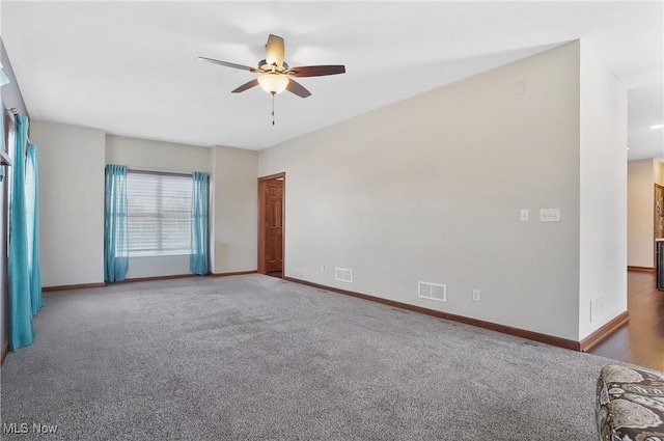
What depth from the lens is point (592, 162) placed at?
10.5ft

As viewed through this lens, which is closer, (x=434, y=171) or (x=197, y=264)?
(x=434, y=171)

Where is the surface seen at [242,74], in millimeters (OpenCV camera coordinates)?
(-955, -1556, 3652)

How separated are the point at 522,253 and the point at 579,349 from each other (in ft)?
3.00

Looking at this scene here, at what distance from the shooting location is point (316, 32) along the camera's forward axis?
285 cm

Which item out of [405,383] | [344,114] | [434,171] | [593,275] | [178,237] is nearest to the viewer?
[405,383]

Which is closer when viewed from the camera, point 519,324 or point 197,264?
point 519,324

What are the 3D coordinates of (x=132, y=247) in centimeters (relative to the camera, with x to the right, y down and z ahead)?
(-376, 51, 646)

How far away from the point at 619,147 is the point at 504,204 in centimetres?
159

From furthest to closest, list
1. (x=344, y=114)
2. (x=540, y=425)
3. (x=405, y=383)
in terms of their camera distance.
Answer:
1. (x=344, y=114)
2. (x=405, y=383)
3. (x=540, y=425)

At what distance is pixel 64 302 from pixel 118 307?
2.99 ft

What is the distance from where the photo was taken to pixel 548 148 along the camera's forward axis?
3.17 m

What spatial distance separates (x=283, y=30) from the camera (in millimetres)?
2811

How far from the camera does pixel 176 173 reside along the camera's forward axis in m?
6.91

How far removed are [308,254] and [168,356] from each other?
3.44 meters

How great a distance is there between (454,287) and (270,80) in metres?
2.90

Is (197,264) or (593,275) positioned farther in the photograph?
(197,264)

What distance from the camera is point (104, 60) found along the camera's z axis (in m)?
3.33

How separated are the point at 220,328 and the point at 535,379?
286 centimetres

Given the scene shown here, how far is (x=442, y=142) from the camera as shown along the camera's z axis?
4004mm

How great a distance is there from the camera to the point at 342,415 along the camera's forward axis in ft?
6.49

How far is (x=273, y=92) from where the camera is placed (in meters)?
3.15

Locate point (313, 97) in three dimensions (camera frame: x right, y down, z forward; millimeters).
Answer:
(-230, -1562, 4344)
